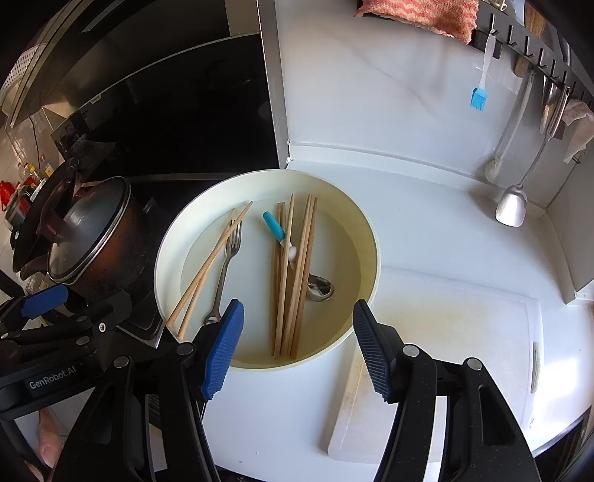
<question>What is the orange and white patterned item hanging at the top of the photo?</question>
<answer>A cloth or towel</answer>
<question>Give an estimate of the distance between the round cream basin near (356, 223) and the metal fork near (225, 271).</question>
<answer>7.8in</answer>
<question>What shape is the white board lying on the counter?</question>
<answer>It is a rectangle with rounded corners.</answer>
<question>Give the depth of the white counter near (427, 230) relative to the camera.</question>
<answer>14.3in</answer>
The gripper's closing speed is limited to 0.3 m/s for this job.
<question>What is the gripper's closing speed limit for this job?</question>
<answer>The closing speed limit is 0.3 m/s.</answer>
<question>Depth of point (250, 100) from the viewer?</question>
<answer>12.1in</answer>
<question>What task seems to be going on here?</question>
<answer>A gripper seems to be picking up or sorting utensils on a kitchen counter.</answer>
